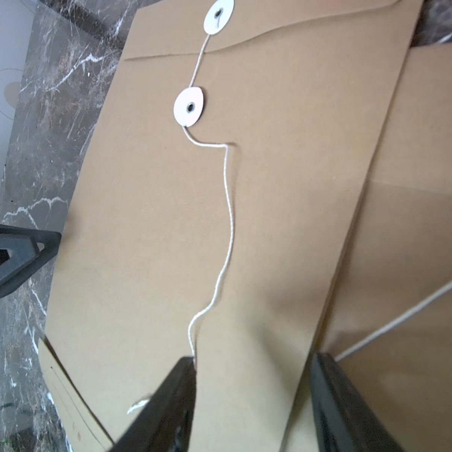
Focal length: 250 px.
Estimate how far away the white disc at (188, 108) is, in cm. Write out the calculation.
Actual size ≈ 2.6 cm
Opposite edges: (188, 87), (188, 126)
Apparent size = 126 - 87 = 39 px
Depth = focal length × actual size / apparent size = 250 × 2.6 / 39 = 16.7 cm
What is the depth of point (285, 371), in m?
0.10
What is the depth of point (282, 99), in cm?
12.5
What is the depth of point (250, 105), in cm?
13.7
